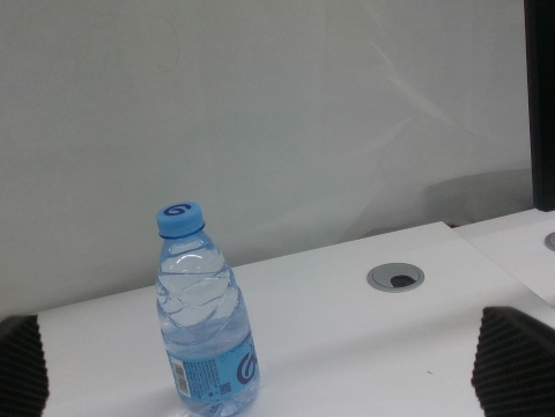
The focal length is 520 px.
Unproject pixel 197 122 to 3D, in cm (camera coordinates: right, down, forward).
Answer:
(-9.1, -9.7, 58.5)

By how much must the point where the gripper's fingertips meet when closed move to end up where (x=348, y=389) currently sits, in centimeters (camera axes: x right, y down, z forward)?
(5.8, 11.0, 30.0)

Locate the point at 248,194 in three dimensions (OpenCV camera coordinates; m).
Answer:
(-0.036, -0.018, 0.638)

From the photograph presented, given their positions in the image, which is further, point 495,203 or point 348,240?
point 495,203

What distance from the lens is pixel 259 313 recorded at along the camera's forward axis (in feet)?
1.77

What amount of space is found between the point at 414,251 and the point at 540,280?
127 millimetres

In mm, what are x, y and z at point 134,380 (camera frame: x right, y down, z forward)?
(-129, 155, 463)

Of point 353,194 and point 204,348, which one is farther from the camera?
point 353,194

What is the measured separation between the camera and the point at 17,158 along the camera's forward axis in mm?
545

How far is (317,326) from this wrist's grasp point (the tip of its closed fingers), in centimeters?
39.6

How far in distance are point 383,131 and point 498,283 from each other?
23.2 centimetres

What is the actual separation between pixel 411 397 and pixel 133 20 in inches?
17.05

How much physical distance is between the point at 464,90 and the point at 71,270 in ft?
1.75

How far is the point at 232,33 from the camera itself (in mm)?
560

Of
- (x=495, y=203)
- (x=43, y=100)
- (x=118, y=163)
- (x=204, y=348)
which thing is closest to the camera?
(x=204, y=348)

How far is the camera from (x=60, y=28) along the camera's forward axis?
0.51 metres

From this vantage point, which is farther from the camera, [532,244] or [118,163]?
[532,244]

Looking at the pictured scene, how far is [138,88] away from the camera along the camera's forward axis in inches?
21.77

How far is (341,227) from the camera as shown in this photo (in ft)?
2.29

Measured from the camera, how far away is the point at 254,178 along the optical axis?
2.077 ft

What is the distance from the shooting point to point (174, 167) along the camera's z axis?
598 millimetres

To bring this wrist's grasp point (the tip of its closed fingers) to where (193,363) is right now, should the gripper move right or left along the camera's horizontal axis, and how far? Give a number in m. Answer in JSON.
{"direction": "left", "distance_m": 0.059}

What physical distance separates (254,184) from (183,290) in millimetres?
287

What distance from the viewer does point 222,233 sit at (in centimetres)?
64.8

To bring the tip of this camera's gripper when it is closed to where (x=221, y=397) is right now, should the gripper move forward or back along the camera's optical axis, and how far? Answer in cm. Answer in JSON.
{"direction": "forward", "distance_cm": 26.8}

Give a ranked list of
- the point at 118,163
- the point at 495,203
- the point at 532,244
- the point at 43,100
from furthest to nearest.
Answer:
the point at 495,203, the point at 532,244, the point at 118,163, the point at 43,100

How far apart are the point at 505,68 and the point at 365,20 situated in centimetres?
20.7
